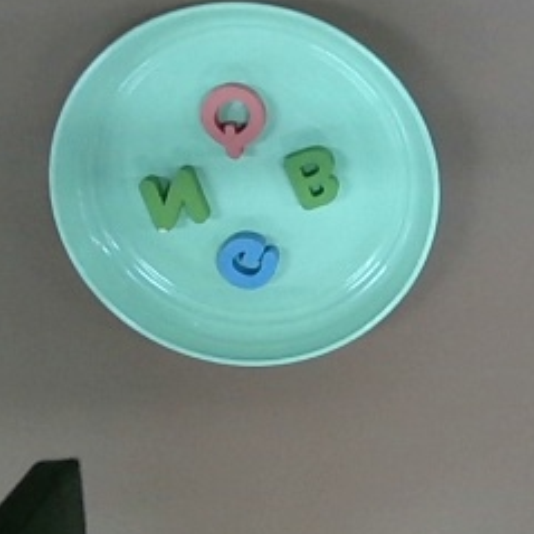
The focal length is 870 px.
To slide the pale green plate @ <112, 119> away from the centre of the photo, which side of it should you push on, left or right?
right
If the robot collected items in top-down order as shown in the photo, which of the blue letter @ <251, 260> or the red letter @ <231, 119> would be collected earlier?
the red letter
